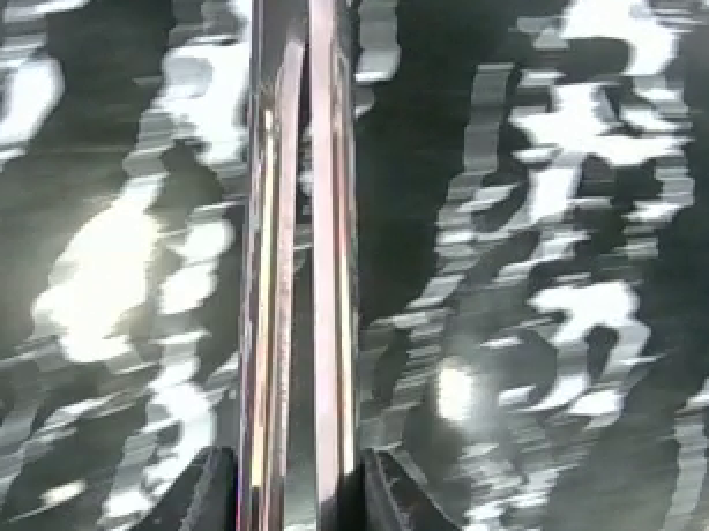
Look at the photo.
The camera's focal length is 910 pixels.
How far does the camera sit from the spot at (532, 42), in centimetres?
I'd say 27.0 cm.
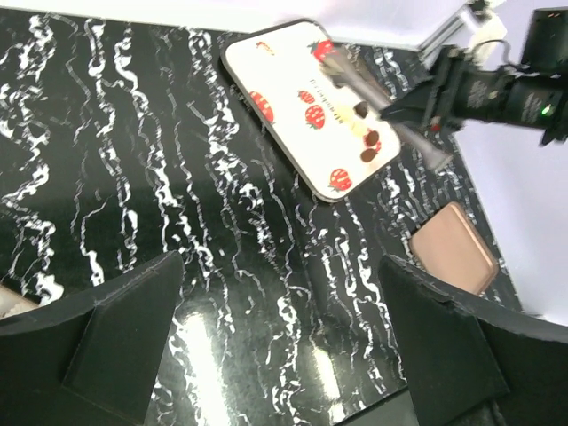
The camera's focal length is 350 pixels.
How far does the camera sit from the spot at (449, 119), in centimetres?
I'd say 42.0 cm.
